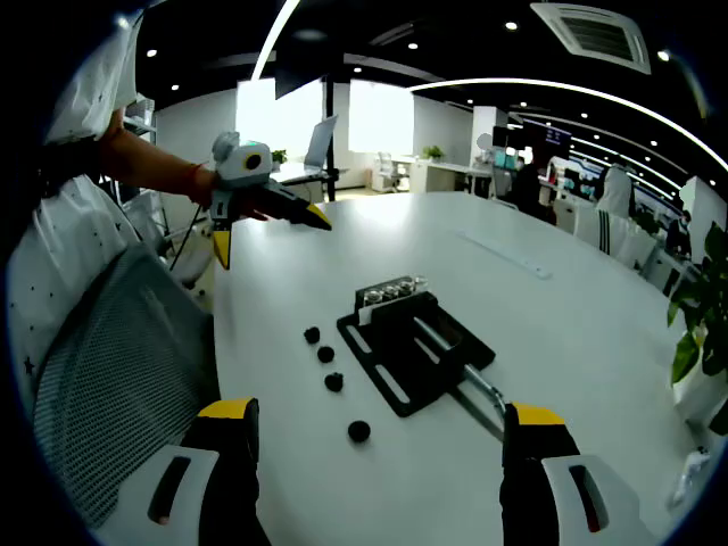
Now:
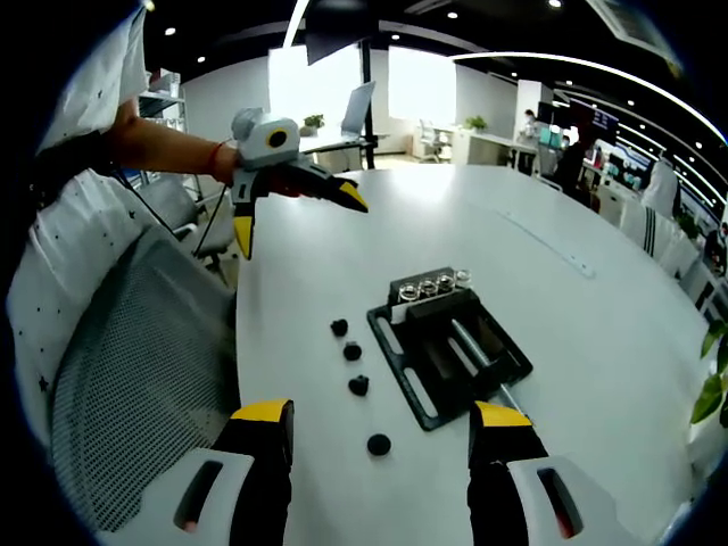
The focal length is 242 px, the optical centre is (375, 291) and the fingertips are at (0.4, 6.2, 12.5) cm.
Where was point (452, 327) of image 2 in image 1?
[415, 324]
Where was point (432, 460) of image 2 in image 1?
[410, 442]
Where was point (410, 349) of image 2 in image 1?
[377, 349]
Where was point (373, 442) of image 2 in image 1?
[354, 428]
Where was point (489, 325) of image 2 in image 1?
[449, 323]
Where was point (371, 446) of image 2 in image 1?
[352, 432]
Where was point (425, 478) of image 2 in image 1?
[408, 459]
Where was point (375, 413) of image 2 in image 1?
[352, 404]
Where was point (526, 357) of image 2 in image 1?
[487, 346]
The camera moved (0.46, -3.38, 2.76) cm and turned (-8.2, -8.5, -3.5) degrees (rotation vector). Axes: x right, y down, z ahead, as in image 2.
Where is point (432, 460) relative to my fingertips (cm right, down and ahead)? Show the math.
Match in image 1: (410, 442)
Lens distortion: too large to triangulate
Depth by eye ≈ 16.3 cm
Right of the camera ≈ 4.8 cm
Down from the camera ≈ 14.0 cm
Offset = (right, down, depth) − fingertips = (4.8, 14.0, 16.3) − (0.4, 6.2, 12.5) = (4.4, 7.8, 3.8) cm
If I closed now, would that point be between the fingertips? no
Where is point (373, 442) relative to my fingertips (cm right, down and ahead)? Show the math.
Match in image 1: (354, 428)
Lens distortion: too large to triangulate
Depth by eye ≈ 16.5 cm
Right of the camera ≈ -0.1 cm
Down from the camera ≈ 11.9 cm
Offset = (right, down, depth) − fingertips = (-0.1, 11.9, 16.5) − (0.4, 6.2, 12.5) = (-0.5, 5.7, 4.0) cm
If I closed now, would that point be between the fingertips? no
